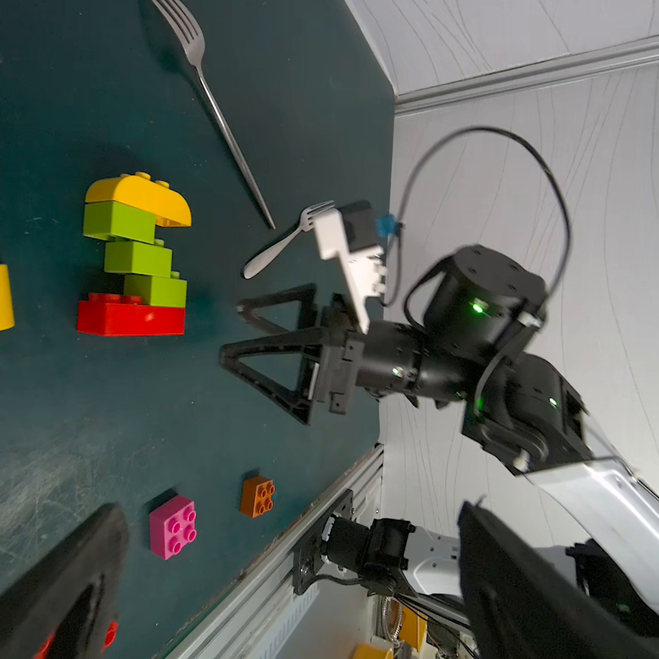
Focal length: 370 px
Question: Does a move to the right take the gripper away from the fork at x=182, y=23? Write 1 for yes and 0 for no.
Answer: 1

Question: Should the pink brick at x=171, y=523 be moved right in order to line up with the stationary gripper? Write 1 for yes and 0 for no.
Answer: 1

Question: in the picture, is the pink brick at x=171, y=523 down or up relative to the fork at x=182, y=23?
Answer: down

